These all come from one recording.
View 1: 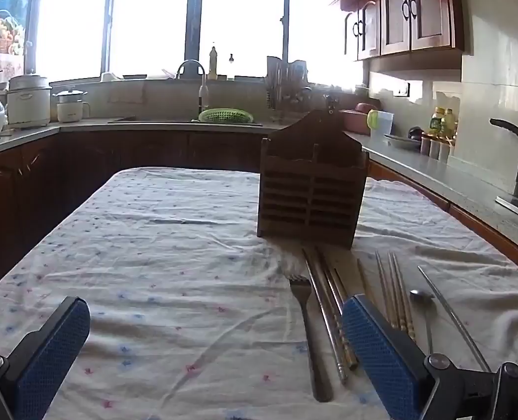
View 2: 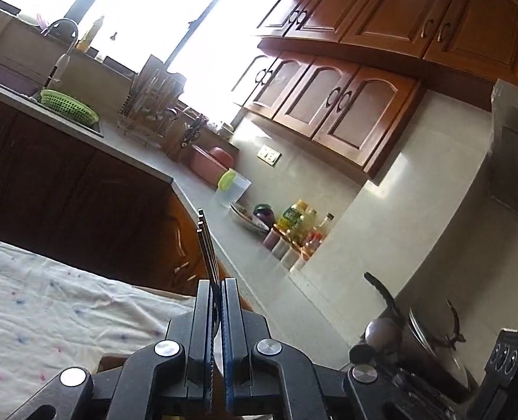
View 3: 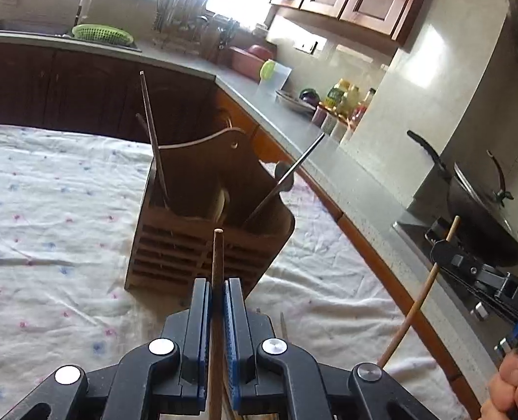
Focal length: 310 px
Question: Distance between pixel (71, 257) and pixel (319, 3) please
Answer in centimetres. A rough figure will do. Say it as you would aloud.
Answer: One hundred thirty-nine centimetres

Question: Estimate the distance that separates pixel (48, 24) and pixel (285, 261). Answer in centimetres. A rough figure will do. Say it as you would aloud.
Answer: One hundred sixty-six centimetres

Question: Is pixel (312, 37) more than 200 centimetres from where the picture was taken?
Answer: No

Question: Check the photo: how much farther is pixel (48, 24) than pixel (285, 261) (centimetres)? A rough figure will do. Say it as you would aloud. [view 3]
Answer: Sixty-one centimetres

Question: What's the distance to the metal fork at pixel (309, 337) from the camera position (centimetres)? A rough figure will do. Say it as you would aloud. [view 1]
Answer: Twenty-five centimetres

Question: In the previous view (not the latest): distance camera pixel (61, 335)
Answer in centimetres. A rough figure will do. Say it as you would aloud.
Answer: Thirty-two centimetres

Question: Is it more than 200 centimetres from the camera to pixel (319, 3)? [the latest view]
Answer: No

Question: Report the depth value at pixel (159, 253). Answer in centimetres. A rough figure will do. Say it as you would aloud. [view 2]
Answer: One hundred twelve centimetres

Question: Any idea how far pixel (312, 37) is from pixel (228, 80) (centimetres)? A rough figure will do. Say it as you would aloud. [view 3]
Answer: Seventy-one centimetres

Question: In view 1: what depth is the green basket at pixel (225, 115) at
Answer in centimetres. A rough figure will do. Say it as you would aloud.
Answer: One hundred fifty-one centimetres

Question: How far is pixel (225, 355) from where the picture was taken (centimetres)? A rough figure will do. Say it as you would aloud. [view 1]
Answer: Twenty-two centimetres

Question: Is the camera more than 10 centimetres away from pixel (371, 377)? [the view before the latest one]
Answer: No

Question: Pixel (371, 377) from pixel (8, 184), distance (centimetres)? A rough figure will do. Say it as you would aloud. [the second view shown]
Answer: One hundred twenty-nine centimetres

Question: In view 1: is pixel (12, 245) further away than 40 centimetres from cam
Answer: Yes

